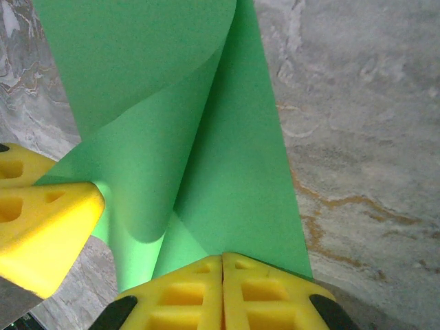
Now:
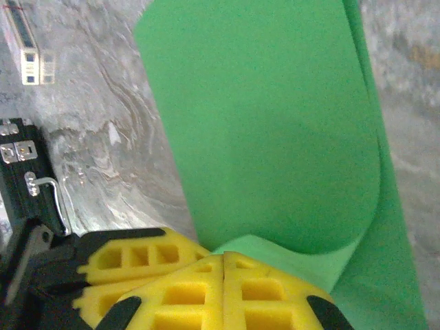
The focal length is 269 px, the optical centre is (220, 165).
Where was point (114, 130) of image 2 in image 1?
[10, 13]
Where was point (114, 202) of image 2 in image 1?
[18, 121]
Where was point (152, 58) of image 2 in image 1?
out of view
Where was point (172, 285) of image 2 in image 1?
on the gripper
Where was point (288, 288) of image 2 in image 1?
on the gripper
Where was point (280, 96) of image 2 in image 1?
out of view
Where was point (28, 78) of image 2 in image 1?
out of view
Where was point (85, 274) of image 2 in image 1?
out of view
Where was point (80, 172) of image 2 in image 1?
out of view
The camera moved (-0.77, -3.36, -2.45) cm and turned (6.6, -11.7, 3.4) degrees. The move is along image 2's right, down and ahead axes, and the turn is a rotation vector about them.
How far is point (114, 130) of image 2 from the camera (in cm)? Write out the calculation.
In image 1: (10, 13)
Lens distortion: small
Without the rotation = (10, 13) rotated by (-6.6, 11.7, -3.4) degrees = (89, 76)
Parallax in y = 76 - 130 = -54 px
Pixels from centre = 76 - 165 = -89 px
Depth = (focal length * move down - pixels from centre * move ahead) / parallax = (269 * (-3.36) - (-89) * (-2.45)) / (-54) = (-903.84 - 218.05) / (-54) = -1121.89 / (-54) = 20.8 cm
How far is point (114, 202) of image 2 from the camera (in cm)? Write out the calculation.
In image 1: (18, 121)
Lens distortion: small
Without the rotation = (18, 121) rotated by (-6.6, 11.7, -3.4) degrees = (94, 165)
Parallax in y = 165 - 202 = -37 px
Pixels from centre = 165 - 165 = 0 px
Depth = (focal length * move down - pixels from centre * move ahead) / parallax = (269 * (-3.36) - 0 * (-2.45)) / (-37) = (-903.84 - 0) / (-37) = -903.84 / (-37) = 24.4 cm
